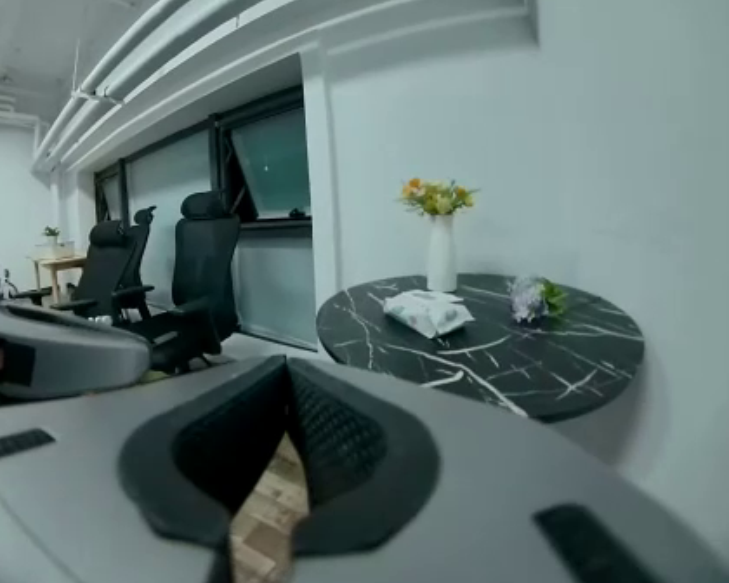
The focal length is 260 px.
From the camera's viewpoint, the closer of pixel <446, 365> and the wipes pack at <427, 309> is pixel <446, 365>.
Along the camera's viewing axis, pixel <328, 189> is 111.2 centimeters out.
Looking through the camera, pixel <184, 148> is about 170.0 centimeters away.
